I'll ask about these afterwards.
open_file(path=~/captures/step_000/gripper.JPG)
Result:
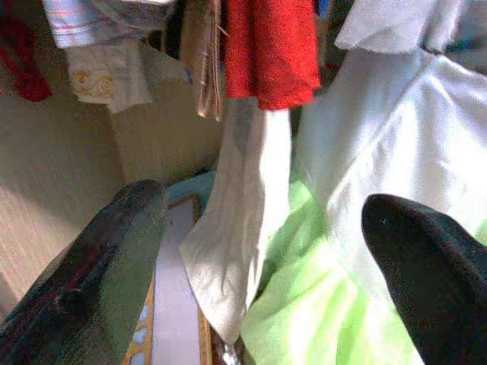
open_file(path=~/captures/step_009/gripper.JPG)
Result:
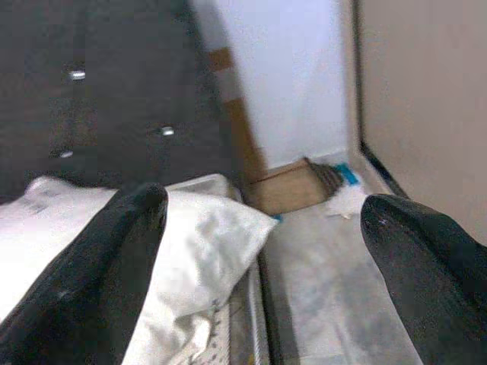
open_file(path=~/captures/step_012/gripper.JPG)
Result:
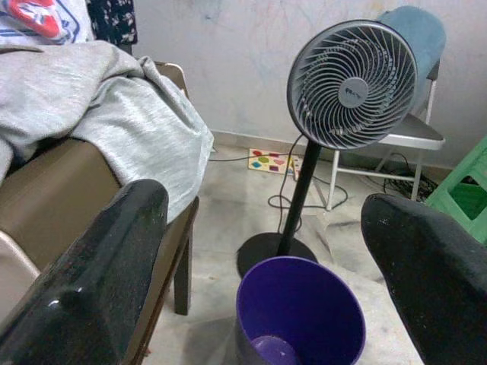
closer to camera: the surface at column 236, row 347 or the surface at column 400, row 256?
The surface at column 400, row 256
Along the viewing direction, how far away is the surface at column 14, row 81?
22.1 cm
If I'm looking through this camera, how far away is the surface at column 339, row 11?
127.4 cm
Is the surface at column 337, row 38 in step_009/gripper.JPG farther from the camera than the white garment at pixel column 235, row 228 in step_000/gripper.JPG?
Yes
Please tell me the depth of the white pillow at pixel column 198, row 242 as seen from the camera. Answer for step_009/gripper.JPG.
48.1 cm
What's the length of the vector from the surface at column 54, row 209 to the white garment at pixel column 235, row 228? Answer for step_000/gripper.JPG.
27.7 cm
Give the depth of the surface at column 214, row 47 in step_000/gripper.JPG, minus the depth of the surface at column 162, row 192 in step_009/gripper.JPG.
6.1 cm
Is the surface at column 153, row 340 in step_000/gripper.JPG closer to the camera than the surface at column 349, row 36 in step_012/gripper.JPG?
Yes
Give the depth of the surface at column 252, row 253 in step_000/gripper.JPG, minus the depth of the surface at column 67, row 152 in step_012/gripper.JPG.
15.1 cm
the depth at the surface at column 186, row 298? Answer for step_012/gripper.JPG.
85.2 cm
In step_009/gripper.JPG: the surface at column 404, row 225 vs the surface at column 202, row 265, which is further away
The surface at column 202, row 265
